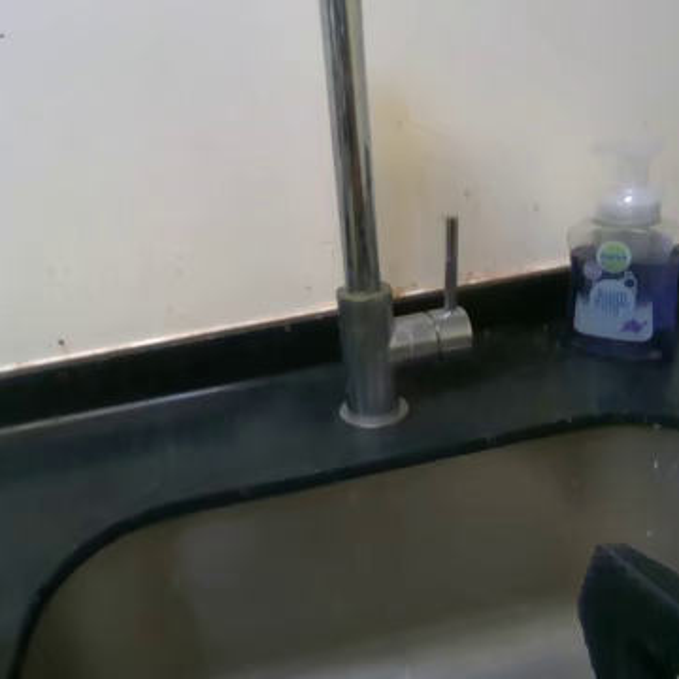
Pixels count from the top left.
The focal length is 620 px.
Compared with the jaws, is the tall faucet near (387, 340) on the left or the right?

right

left or right to line up w/ the soap bottle near (627, 244)?

right

From the fingertips, how far forward (along the gripper axis) is the soap bottle near (627, 244)? (in cm) Just the number.

36.9

How far to go forward till I'm level with the tall faucet near (387, 340)? (in cm) Just the number.

30.2

